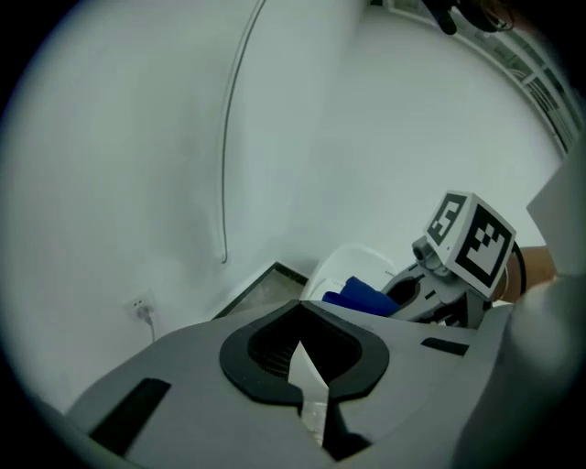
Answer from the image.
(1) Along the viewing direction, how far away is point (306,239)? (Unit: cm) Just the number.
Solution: 99.9
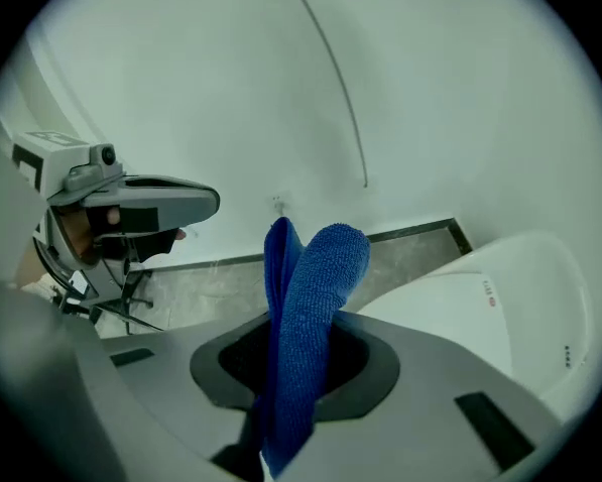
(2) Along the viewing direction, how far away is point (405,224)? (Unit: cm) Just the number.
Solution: 70.3
